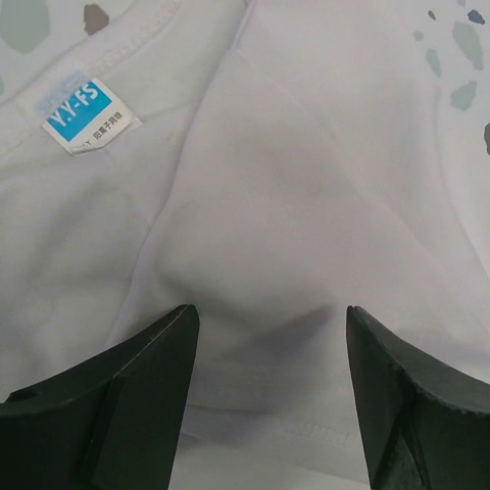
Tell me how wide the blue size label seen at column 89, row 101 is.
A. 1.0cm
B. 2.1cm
A. 1.0cm
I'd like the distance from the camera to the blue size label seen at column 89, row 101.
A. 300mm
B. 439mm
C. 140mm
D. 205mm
C. 140mm
